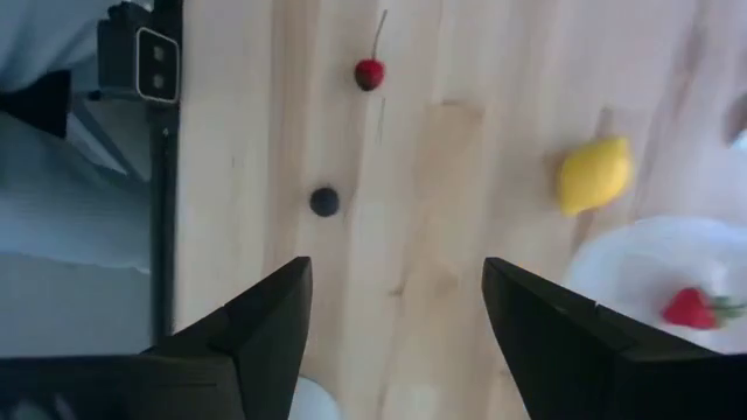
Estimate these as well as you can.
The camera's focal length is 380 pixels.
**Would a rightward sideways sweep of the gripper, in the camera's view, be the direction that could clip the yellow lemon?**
yes

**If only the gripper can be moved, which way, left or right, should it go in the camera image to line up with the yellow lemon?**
right

